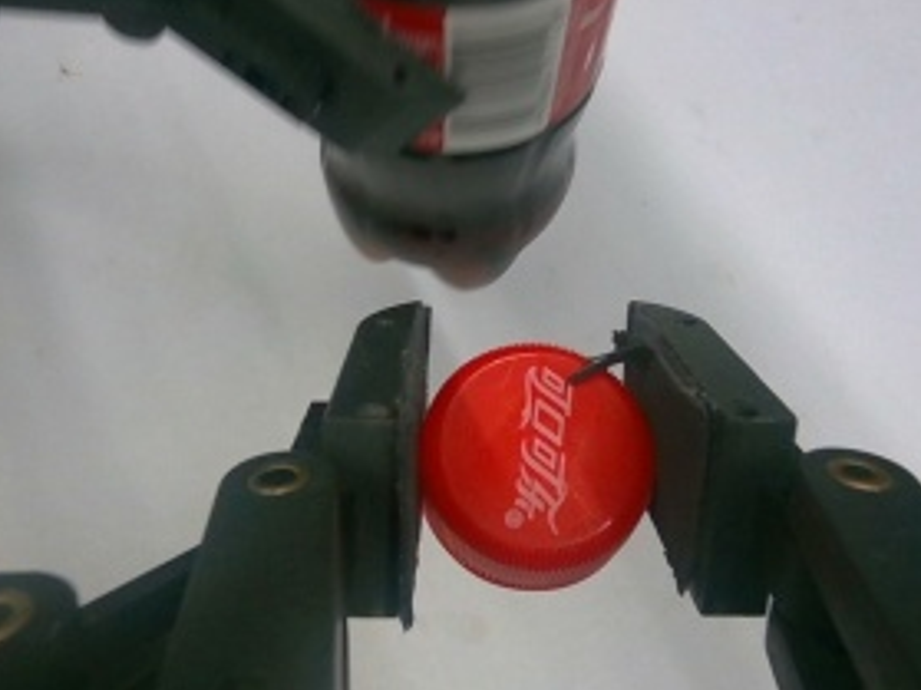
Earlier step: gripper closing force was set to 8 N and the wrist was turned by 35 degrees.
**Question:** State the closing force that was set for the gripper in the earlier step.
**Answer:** The closing force was set to 8 N.

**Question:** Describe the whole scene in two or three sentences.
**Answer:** A red cap with white writing sits between the two dark jaws of a gripper. Beyond it is the lower part of a bottle with a red and white label, partly covered by another dark arm-like piece. The background is plain and pale.

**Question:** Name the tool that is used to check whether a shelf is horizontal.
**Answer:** A spirit level

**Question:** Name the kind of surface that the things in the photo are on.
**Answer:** They are on a plain, whitish surface.

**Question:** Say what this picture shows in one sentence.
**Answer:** A dark gripper has its two jaws on either side of a red bottle cap with white lettering, with part of a bottle behind it.

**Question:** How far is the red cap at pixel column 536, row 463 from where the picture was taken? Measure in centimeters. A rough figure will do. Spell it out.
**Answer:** Seven centimetres.

